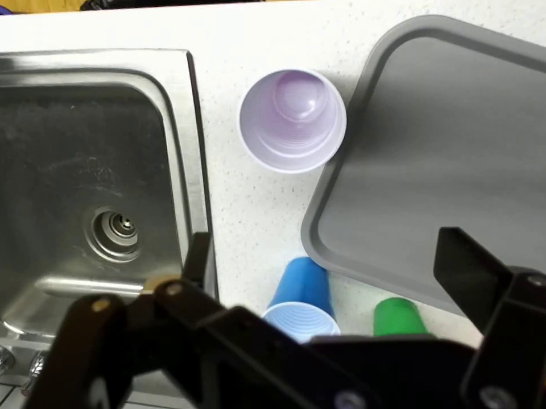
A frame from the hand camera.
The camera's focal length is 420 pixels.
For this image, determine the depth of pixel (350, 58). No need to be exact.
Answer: Roughly 433 millimeters.
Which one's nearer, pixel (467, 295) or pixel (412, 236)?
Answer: I'd say pixel (467, 295).
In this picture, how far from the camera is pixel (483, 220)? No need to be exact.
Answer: Its depth is about 490 millimeters.
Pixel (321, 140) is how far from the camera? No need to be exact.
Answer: About 396 millimeters from the camera.
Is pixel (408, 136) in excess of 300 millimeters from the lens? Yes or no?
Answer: Yes
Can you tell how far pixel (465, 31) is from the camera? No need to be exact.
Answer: That's 396 millimeters.
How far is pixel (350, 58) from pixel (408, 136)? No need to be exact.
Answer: About 105 millimeters apart.
